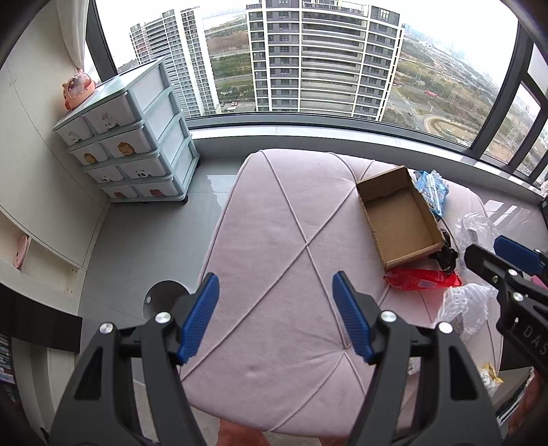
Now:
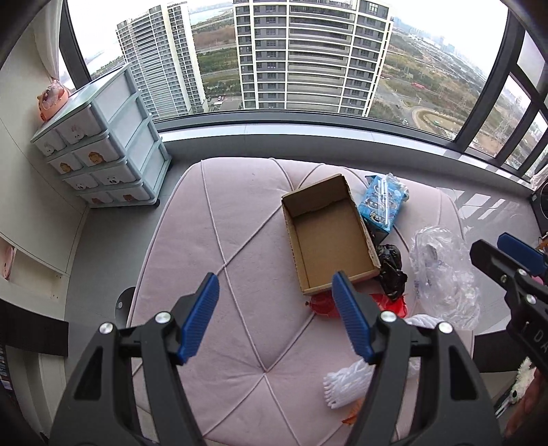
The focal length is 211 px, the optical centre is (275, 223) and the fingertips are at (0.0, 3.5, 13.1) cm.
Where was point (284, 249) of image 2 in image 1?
[360, 230]
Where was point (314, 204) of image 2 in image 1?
[383, 190]
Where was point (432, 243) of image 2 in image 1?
[472, 227]
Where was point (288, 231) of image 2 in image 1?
[365, 213]
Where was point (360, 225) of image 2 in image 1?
[422, 209]
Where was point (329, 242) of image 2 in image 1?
[399, 223]
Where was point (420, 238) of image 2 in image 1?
[464, 222]
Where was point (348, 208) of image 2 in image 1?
[409, 196]
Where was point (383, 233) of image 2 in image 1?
[437, 218]
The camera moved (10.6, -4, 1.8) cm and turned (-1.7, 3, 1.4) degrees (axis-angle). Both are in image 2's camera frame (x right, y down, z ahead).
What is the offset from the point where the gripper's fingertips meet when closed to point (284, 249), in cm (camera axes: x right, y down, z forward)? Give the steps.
Same point in image 1: (360, 230)
Lens distortion: too large to triangulate
Depth by eye ≈ 31.4 cm
Right of the camera ≈ 1.5 cm
Down from the camera ≈ 3.9 cm
From the fingertips = (right, down, depth) - fingertips = (1.5, 3.9, 31.4) - (0.0, 3.5, 13.1) = (1.5, 0.4, 18.3) cm
Between the fingers? no
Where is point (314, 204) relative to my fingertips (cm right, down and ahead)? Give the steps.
Same point in image 1: (383, 190)
Lens distortion: too large to triangulate
Depth by eye ≈ 31.7 cm
Right of the camera ≈ 6.0 cm
Down from the camera ≈ -3.0 cm
From the fingertips = (right, down, depth) - fingertips = (6.0, -3.0, 31.7) - (0.0, 3.5, 13.1) = (6.0, -6.5, 18.6) cm
Between the fingers? no
